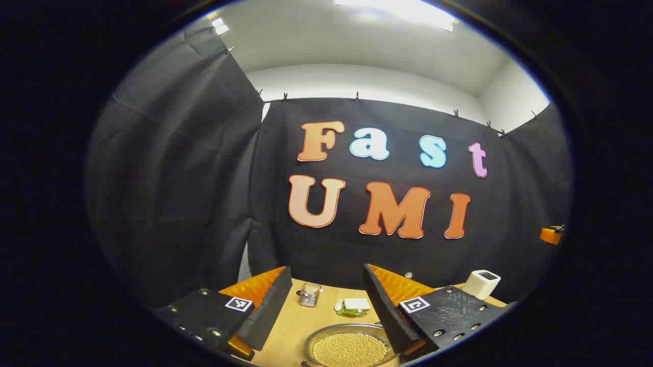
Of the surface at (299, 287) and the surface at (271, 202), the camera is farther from the surface at (271, 202).
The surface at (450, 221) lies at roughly 68.5cm from the camera.
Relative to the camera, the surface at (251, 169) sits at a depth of 97.8cm.
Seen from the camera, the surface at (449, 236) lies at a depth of 66.6cm.
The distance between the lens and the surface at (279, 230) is 91.5cm.
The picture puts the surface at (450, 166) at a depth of 74.6cm.
